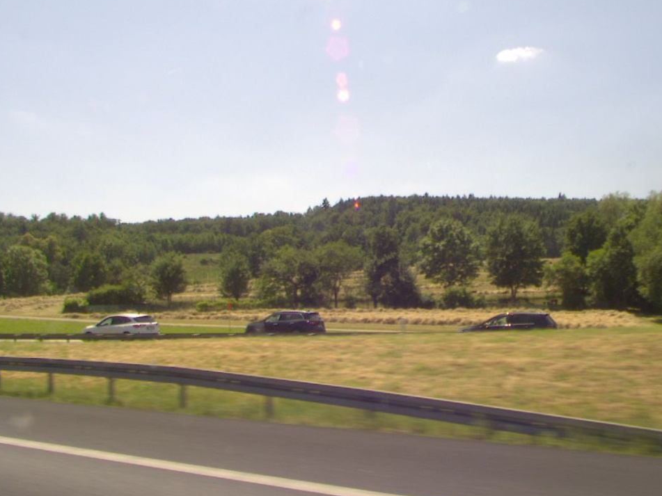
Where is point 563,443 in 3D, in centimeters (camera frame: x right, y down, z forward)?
(298, 241, 843)

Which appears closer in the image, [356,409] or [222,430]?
[222,430]

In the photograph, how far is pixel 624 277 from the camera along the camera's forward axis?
255 feet

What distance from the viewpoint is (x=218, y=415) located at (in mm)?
11469

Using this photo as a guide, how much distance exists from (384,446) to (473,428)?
5.43 feet

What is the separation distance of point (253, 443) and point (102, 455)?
5.78 ft

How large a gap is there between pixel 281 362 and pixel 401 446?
8769 mm

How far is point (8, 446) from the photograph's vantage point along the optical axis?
8435 millimetres

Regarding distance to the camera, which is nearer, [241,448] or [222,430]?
[241,448]

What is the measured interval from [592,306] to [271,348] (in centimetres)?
6769

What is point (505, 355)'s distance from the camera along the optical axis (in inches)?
579

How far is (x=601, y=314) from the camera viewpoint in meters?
71.8

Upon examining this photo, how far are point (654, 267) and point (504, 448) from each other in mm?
62494

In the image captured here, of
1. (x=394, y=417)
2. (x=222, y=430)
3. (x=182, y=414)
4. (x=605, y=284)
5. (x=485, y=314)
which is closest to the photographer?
(x=222, y=430)

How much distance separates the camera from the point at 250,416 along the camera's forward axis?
1096 cm

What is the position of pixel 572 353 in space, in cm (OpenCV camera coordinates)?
(512, 214, 1408)

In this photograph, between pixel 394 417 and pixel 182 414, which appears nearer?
pixel 394 417

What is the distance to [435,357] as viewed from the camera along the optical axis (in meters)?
15.4

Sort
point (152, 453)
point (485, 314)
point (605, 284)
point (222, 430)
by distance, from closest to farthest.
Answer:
1. point (152, 453)
2. point (222, 430)
3. point (485, 314)
4. point (605, 284)

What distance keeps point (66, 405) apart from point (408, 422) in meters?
6.62

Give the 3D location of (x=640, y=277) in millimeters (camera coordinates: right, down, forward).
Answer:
(32025, 2909, 69352)

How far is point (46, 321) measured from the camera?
71520mm

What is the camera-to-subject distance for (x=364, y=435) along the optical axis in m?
9.05
